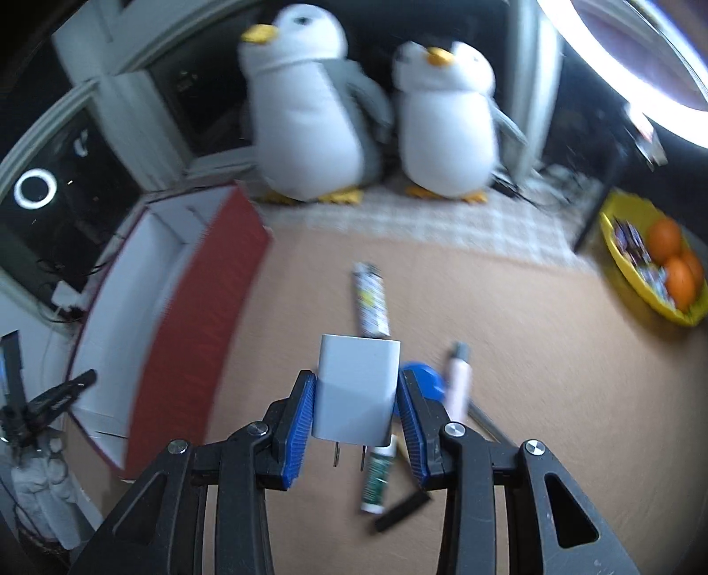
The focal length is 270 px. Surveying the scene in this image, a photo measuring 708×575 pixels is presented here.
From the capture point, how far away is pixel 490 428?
200 millimetres

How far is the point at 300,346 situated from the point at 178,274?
0.793ft

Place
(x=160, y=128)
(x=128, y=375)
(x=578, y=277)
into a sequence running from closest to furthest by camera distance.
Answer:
(x=578, y=277) < (x=128, y=375) < (x=160, y=128)

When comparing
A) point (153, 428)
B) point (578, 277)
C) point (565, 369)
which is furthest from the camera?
point (578, 277)

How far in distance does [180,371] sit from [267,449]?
0.183 meters

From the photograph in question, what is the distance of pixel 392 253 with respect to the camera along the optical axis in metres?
0.300

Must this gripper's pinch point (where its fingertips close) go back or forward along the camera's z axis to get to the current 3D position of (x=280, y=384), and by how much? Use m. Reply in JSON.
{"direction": "forward", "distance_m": 0.122}

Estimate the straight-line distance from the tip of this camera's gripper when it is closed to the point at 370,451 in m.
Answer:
0.117

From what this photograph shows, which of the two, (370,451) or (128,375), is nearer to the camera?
(370,451)

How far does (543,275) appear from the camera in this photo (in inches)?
10.08

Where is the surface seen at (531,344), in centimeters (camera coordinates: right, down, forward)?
(17.2, 3.7, 22.6)

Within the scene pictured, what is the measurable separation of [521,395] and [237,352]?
288mm

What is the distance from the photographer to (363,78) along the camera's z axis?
0.235 meters

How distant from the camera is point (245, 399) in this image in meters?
0.248

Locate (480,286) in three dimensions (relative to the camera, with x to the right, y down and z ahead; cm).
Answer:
(13.1, -2.1, 26.4)

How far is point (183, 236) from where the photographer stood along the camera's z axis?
353mm

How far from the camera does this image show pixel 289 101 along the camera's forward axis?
23.6 centimetres

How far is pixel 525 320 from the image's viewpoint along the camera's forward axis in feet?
0.781

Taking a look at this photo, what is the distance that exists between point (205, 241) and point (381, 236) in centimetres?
19.5

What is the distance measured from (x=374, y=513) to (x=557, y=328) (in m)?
0.251

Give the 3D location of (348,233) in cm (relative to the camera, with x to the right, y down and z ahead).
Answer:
(-0.8, -8.9, 32.4)

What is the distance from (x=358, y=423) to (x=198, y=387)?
0.194m

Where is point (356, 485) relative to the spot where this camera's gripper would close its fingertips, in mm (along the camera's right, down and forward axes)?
(1, 116, 68)

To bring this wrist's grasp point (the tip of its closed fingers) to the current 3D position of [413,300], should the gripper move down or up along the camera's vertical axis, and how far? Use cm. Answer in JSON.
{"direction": "up", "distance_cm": 4.3}

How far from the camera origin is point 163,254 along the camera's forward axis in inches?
13.64

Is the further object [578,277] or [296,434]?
[578,277]

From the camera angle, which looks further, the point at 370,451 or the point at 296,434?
the point at 370,451
